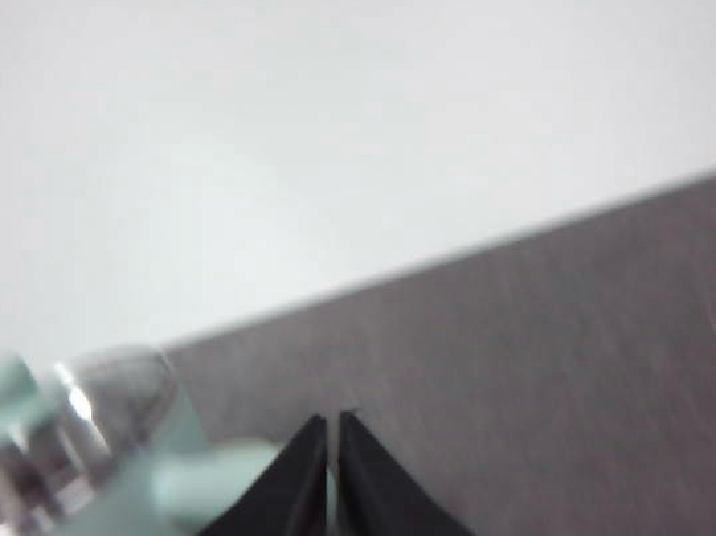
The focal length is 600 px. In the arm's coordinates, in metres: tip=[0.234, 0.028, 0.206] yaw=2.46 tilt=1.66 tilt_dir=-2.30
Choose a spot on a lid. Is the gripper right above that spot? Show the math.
Lid: at (69, 426)
Going straight down, the gripper lands: below the image
Offset right in the image: about -0.169 m
Offset up in the image: about 0.184 m
Image right, in the arm's axes = (cos(yaw), sin(yaw)) = (cos(2.46), sin(2.46)) = (-0.777, 0.630)
Image up, in the arm's axes = (-sin(yaw), cos(yaw)) = (-0.630, -0.777)
Move = offset right * image right + offset up * image up = -0.169 * (-0.777, 0.630) + 0.184 * (-0.630, -0.777) = (0.015, -0.249) m
Target = tip + move = (0.234, 0.028) + (0.015, -0.249) = (0.249, -0.221) m
Distance to move = sqrt(0.015^2 + (-0.249)^2) = 0.249 m
Lined up (within 0.02 m)? 0.249 >= 0.02, so no
